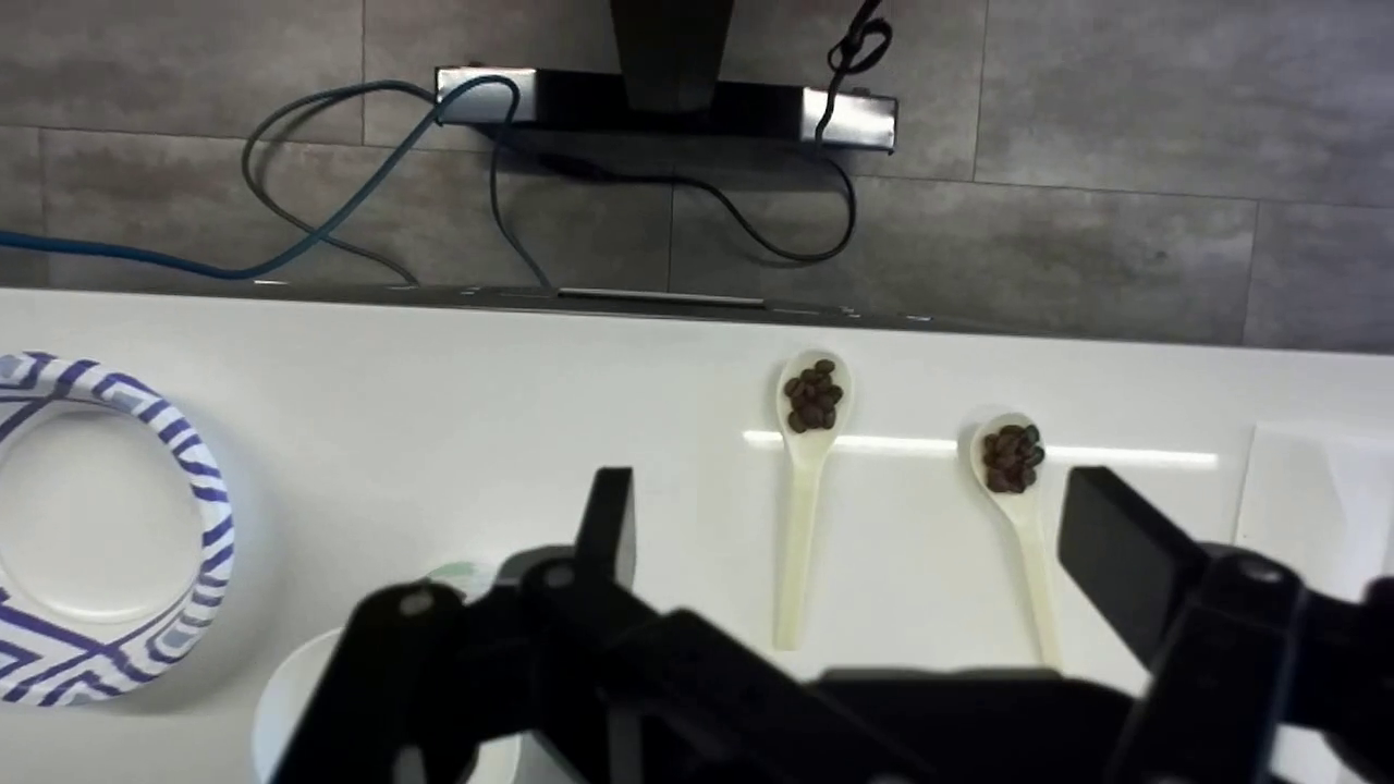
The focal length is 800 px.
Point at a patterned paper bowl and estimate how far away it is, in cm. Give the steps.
Position in the image: (99, 629)
Opposite edges: (117, 372), (117, 695)
Size in the image = 695 - 372 = 323 px
Actual size ≈ 13.8 cm
Distance = focal length · actual size / size in the image = 800 · 13.8 / 323 = 34.2 cm
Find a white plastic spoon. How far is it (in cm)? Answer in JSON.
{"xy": [806, 444], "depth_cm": 37.8}
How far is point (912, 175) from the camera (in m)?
1.21
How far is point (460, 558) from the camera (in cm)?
38.1
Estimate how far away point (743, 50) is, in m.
1.16
